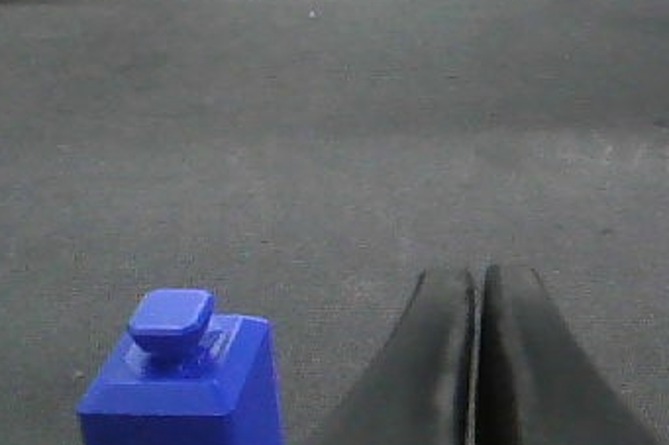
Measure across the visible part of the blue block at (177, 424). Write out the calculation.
Real size ~ 5.8 cm
Endpoints: (86, 444), (278, 404)
Size in pixels = sqrt((278 - 86)**2 + (444 - 404)**2) = 196 px
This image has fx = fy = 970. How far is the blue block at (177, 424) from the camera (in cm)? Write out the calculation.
Distance from the camera = focal length * real size / size in pixels = 970 * 5.8 / 196 = 28.7 cm
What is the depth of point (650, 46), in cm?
77.7
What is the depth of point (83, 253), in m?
0.486
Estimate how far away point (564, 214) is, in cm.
51.8
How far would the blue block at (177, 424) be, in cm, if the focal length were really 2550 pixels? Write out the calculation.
Distance from the camera = focal length * real size / size in pixels = 2550 * 5.8 / 196 = 75.5 cm
